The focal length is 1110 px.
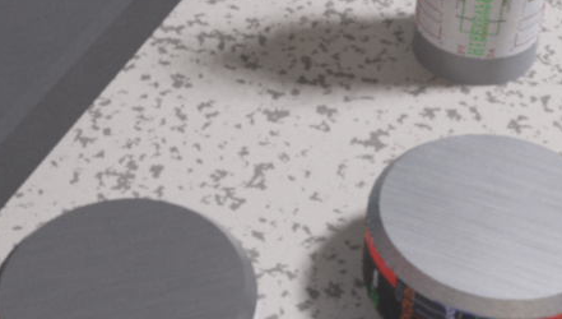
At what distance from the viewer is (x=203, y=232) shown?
36.3cm

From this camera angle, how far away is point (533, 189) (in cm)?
38.0

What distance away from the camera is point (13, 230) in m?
0.411

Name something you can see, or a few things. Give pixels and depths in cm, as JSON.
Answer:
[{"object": "can", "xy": [491, 250], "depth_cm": 35.9}]

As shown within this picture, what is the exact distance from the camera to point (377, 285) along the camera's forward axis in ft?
1.222

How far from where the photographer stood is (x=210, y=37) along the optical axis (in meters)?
0.501

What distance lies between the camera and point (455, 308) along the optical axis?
0.347 metres
